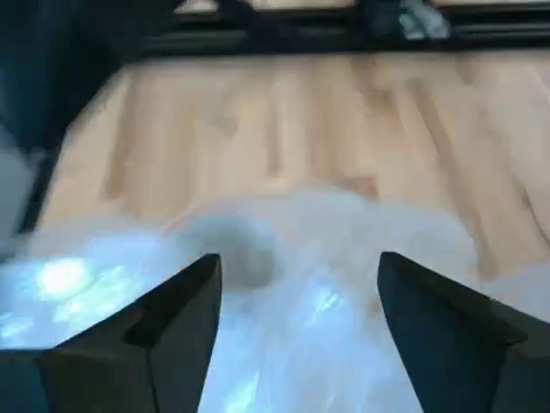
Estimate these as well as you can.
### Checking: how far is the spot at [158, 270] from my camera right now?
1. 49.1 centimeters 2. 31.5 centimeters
2

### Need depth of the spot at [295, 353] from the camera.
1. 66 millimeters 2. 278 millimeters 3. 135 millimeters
2

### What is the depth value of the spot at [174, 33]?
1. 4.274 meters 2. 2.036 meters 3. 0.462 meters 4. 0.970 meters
3

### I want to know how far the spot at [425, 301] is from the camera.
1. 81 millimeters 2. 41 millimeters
1

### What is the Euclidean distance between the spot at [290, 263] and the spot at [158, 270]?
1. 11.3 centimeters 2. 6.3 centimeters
1

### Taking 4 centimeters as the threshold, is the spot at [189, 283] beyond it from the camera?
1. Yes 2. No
1

